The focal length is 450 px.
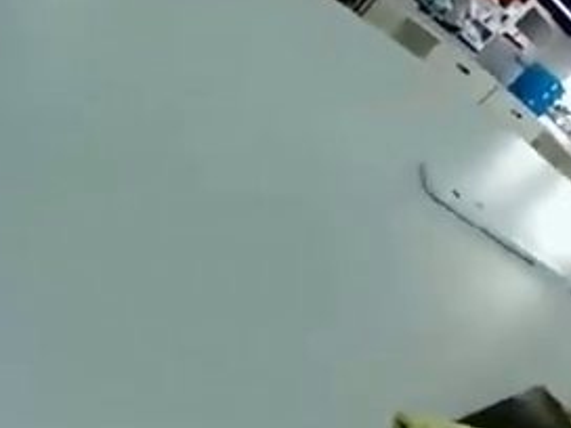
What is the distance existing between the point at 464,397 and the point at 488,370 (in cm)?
3.4

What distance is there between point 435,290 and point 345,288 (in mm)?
66

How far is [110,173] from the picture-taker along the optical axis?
17.1 centimetres

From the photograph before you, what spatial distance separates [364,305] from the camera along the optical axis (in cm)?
18.6

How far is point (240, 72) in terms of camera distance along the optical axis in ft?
1.004

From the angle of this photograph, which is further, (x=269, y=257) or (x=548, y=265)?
(x=548, y=265)

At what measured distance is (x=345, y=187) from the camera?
258 mm

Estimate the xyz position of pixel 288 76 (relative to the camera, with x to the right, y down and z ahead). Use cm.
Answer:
(-0.4, -11.0, 34.8)

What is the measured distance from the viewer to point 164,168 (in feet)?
0.623

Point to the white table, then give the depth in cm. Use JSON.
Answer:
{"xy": [80, 286], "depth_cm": 12.9}

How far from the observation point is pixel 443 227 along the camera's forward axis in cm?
29.2

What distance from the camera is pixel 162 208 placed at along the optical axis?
0.172 metres

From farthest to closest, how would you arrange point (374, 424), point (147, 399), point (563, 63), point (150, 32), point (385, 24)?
point (563, 63), point (385, 24), point (150, 32), point (374, 424), point (147, 399)

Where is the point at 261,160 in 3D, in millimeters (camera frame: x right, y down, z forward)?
(-14, -28, 234)

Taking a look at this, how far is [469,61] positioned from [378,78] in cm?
186.9

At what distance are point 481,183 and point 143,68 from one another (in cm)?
34.0

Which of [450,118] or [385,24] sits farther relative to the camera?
[385,24]

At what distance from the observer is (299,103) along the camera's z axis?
318 mm
